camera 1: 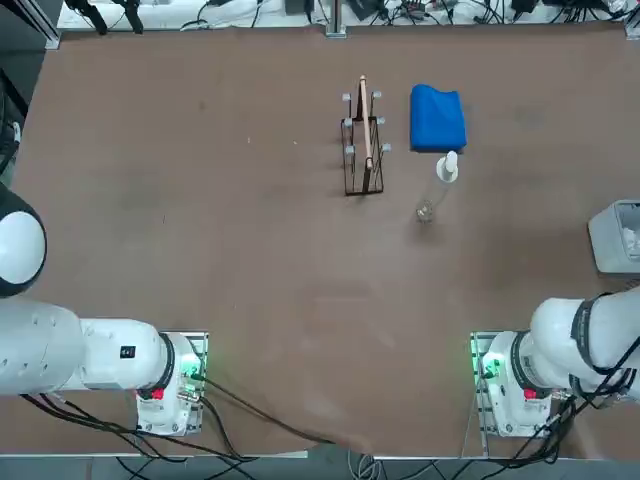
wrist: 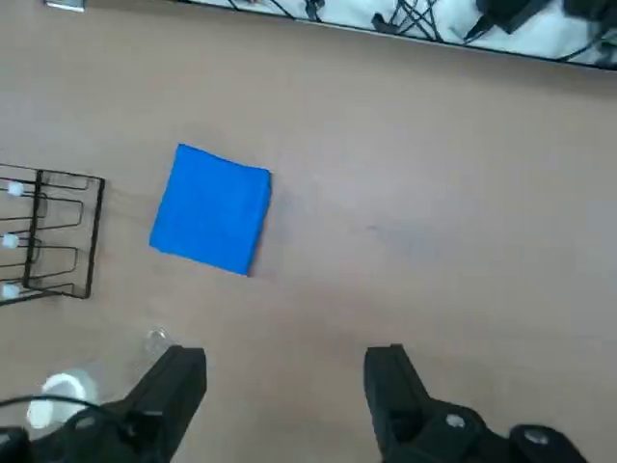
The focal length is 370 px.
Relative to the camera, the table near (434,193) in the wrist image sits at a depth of 62.3 cm.
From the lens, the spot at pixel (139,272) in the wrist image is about 68.8 cm away.
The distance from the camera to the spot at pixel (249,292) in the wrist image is 66.4 cm.
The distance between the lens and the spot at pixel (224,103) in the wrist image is 66.2 cm.
